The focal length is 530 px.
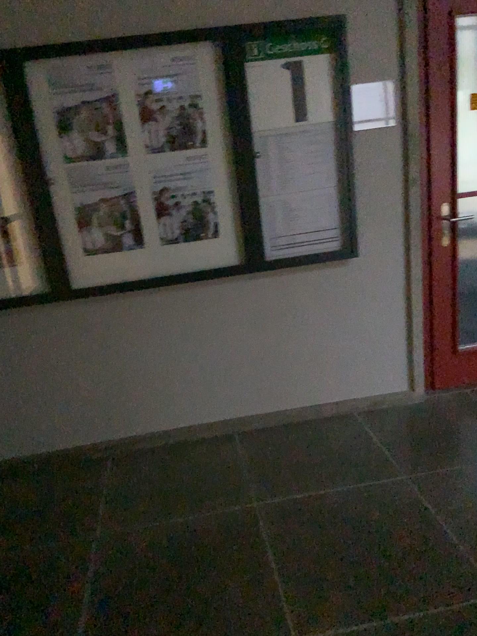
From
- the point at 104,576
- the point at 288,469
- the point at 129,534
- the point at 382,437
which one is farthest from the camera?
the point at 382,437

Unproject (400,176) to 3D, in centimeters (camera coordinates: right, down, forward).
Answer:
(84, -69, 271)

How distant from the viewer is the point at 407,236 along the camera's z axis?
111 inches

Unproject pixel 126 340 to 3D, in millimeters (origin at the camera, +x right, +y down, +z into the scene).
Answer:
(-572, 152, 2721)

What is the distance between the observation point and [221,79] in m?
2.43

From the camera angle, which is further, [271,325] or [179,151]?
[271,325]

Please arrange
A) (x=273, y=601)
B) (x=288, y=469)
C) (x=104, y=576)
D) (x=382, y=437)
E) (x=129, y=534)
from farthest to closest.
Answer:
(x=382, y=437), (x=288, y=469), (x=129, y=534), (x=104, y=576), (x=273, y=601)

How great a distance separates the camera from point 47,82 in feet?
7.70

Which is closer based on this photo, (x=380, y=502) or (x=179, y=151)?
(x=380, y=502)

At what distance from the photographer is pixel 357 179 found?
267 centimetres

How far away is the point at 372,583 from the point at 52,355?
1802 millimetres

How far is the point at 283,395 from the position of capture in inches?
115

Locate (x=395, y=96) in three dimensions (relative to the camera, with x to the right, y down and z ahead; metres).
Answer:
(0.77, -1.05, 2.58)

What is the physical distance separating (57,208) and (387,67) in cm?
172

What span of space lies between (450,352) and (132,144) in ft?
6.90

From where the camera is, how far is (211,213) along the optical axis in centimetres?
261

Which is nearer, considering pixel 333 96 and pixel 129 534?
pixel 129 534

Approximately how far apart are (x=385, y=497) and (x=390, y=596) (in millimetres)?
522

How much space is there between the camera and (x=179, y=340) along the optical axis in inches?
109

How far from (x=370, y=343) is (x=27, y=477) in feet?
6.32

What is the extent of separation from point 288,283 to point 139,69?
1246 mm

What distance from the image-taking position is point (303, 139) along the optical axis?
2.58 metres

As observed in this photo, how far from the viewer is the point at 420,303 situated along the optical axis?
117 inches
